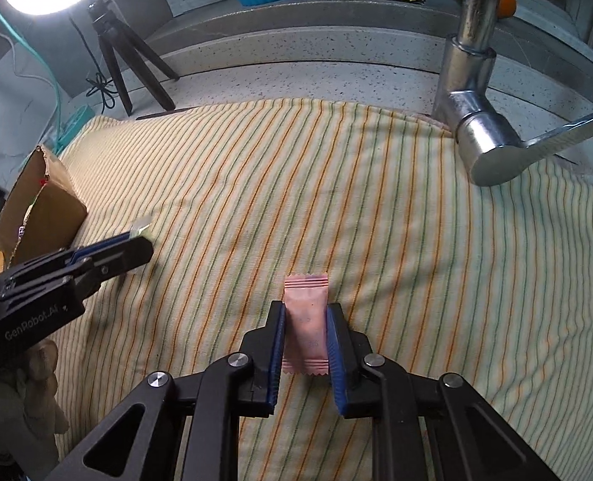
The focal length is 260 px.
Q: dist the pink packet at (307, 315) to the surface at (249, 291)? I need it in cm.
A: About 3.8cm.
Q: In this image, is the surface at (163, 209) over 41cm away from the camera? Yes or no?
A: No.
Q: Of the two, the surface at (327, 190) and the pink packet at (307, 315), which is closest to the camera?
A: The pink packet at (307, 315).
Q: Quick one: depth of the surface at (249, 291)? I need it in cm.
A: About 14.1cm.
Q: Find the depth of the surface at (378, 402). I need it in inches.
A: About 2.5in.
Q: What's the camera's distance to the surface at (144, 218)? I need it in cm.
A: About 18.0cm.
